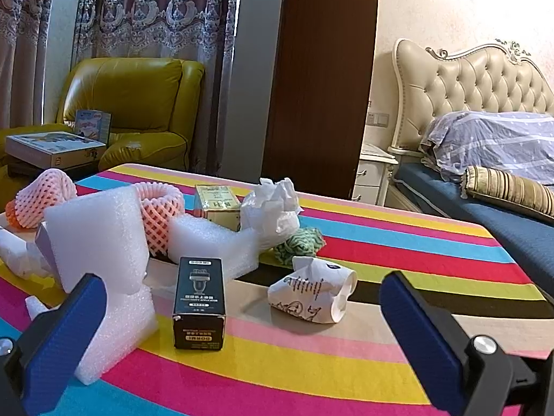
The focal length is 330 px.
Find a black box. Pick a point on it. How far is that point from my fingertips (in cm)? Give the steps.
Where the fingertips would meet: at (246, 274), depth ≈ 12.9 cm
Black box: at (199, 303), depth ≈ 24.0 cm
Forward = object depth - fingertip depth = 24.0 - 12.9 = 11.1 cm
Right of the fingertips ≈ -3.5 cm
Down from the fingertips ≈ 5.5 cm
Distance = √(forward² + right² + down²) = √(11.1² + (-3.5)² + 5.5²) = 12.9 cm
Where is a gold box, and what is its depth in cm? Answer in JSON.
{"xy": [215, 203], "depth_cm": 41.3}
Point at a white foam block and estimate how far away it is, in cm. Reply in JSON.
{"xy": [99, 244], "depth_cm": 20.5}
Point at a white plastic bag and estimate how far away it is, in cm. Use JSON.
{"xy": [271, 206], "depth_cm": 34.1}
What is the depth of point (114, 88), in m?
1.652
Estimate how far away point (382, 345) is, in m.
0.252
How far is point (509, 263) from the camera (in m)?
0.395
